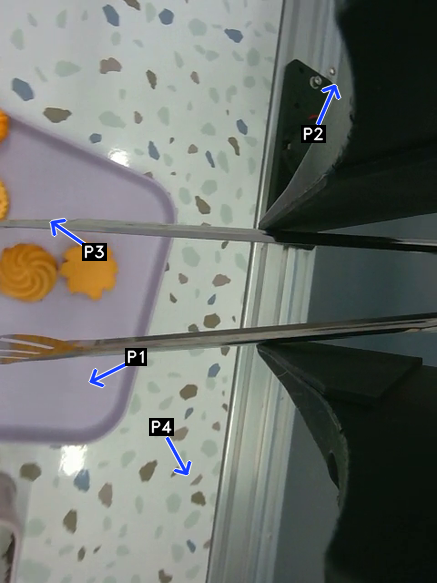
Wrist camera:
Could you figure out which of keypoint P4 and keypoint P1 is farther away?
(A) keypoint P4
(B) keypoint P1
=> A
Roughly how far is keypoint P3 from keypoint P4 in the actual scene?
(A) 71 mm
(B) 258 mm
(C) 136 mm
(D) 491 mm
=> B
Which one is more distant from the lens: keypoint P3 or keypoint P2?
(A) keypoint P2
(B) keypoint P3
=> A
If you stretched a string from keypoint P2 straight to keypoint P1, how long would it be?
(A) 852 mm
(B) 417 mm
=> B
